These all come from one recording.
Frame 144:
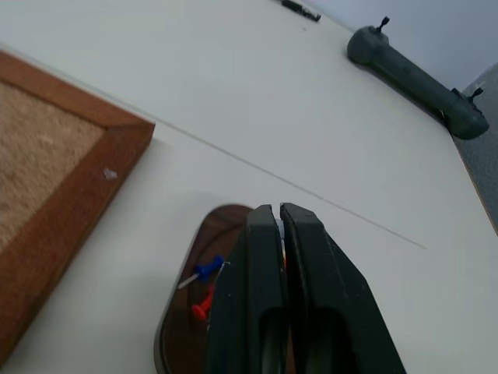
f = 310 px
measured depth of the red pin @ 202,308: 0.13 metres.
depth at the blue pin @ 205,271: 0.14 metres.
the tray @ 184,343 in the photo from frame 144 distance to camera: 0.12 metres.
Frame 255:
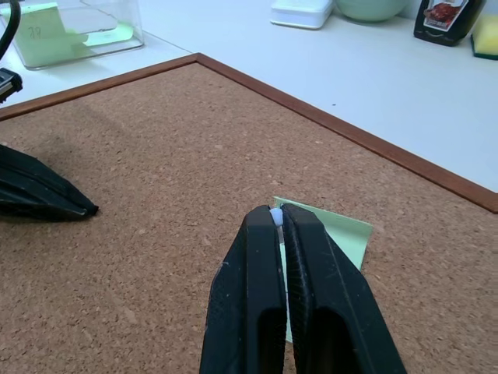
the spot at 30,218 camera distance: 0.17 metres.
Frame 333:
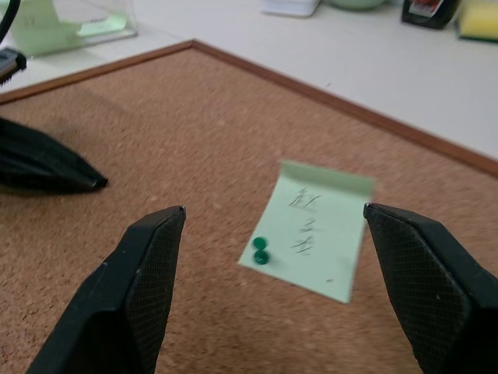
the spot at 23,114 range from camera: 0.24 metres.
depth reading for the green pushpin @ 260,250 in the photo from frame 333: 0.14 metres.
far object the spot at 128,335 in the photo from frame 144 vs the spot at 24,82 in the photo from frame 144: The spot at 24,82 in the photo from frame 144.
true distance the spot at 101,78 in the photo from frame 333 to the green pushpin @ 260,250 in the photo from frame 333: 0.24 metres.
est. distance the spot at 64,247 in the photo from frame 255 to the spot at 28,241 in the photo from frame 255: 0.02 metres.
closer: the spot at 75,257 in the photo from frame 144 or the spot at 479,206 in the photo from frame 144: The spot at 75,257 in the photo from frame 144.
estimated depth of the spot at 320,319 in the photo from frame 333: 0.12 metres.
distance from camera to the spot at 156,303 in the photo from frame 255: 0.14 metres.
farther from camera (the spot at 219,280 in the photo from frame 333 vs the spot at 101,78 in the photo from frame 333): The spot at 101,78 in the photo from frame 333.
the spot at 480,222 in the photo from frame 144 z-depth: 0.35 metres.
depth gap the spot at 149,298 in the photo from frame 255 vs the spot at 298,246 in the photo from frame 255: 0.06 metres.
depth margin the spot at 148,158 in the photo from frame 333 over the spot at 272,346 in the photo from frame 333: 0.08 metres.
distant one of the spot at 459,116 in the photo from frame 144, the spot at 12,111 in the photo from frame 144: The spot at 459,116 in the photo from frame 144.
